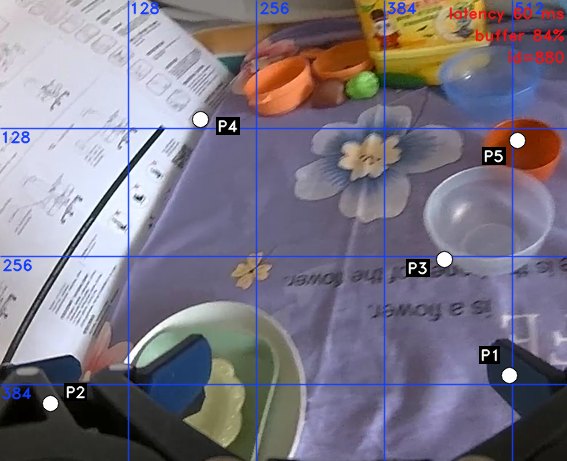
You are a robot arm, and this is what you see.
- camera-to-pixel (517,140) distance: 328 millimeters
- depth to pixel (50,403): 71 millimeters
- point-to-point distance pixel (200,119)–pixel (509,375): 642 millimeters
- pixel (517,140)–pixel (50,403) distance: 377 millimeters
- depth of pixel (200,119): 672 millimeters
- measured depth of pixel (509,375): 102 millimeters
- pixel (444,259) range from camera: 309 millimeters
